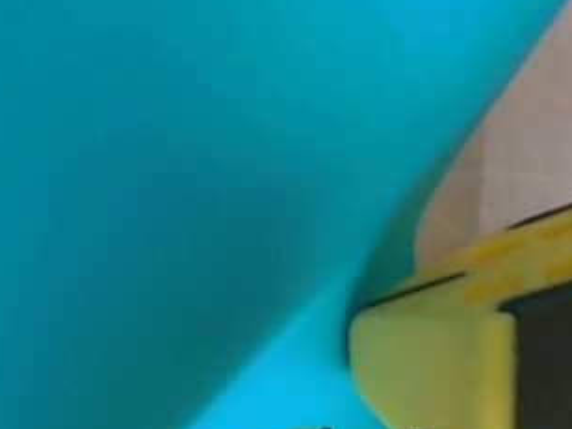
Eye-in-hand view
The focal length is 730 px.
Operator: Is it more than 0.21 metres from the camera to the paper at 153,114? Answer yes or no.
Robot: no
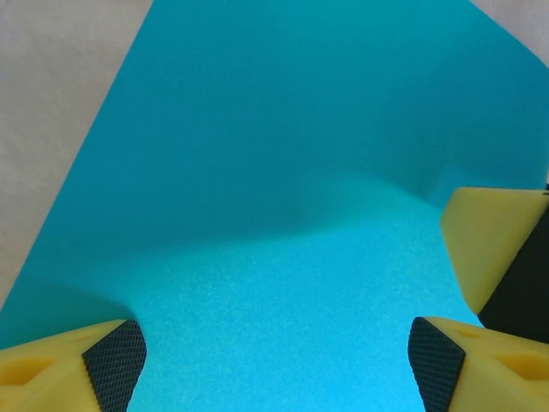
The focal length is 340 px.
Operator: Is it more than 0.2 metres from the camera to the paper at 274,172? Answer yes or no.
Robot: no
